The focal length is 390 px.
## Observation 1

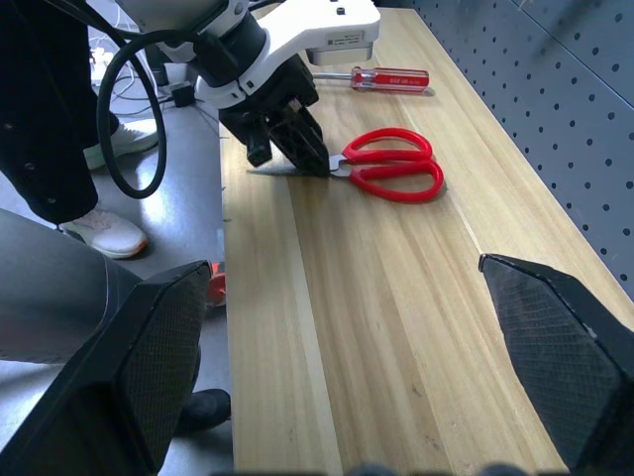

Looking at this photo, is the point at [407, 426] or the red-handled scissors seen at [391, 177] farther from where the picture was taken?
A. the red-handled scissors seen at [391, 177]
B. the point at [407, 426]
A
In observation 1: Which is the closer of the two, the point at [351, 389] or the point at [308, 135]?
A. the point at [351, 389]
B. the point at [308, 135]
A
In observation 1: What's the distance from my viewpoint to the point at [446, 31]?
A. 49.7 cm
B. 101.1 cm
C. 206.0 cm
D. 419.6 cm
A
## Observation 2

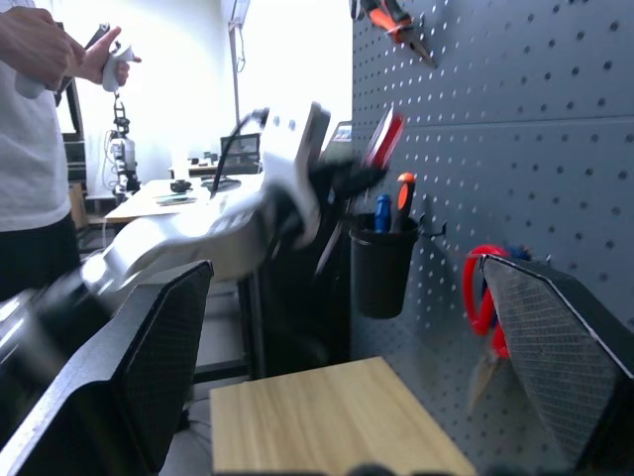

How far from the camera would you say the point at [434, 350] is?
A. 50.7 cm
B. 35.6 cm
A
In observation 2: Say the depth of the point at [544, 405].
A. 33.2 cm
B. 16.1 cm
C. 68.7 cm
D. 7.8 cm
D
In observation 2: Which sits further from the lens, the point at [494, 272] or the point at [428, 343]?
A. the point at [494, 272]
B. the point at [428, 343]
B
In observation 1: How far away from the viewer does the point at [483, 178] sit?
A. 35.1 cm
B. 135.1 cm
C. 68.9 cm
A
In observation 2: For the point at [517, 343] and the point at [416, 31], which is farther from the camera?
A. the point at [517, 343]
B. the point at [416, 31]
B
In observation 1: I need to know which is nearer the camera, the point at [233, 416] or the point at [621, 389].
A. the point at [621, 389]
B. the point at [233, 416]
A
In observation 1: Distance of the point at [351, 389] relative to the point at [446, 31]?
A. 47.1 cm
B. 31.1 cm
A
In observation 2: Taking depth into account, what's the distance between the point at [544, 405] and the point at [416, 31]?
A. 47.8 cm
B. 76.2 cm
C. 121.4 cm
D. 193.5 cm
A
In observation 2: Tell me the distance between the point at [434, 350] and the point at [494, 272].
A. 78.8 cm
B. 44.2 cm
B
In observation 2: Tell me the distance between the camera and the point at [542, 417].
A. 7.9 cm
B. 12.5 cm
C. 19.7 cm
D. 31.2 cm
A
